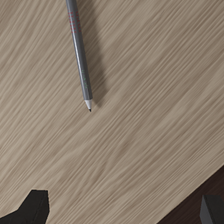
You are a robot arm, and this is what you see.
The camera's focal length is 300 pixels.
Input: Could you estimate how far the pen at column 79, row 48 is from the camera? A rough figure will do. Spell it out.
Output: two hundred seven millimetres
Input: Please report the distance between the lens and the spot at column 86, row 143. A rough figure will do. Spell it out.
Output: two hundred forty-five millimetres
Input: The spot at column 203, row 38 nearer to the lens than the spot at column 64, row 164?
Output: yes
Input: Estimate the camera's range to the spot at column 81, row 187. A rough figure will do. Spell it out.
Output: two hundred sixty-three millimetres
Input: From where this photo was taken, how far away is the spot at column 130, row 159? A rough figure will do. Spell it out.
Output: two hundred forty-eight millimetres
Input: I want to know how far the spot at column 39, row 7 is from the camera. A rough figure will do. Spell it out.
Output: two hundred four millimetres
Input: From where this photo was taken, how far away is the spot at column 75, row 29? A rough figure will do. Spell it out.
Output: two hundred two millimetres
